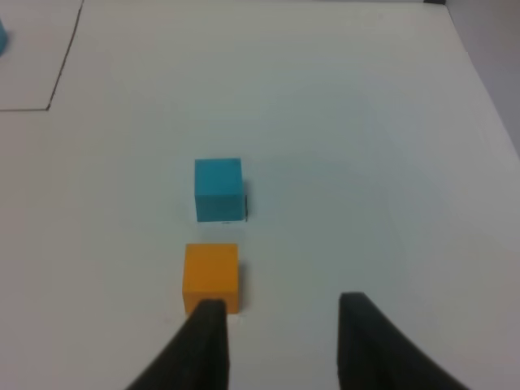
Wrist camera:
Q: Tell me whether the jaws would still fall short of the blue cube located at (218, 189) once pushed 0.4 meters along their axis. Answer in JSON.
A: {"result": false}
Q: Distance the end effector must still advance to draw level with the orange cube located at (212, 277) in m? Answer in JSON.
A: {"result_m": 0.207}
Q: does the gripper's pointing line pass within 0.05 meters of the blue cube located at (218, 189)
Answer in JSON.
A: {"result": false}
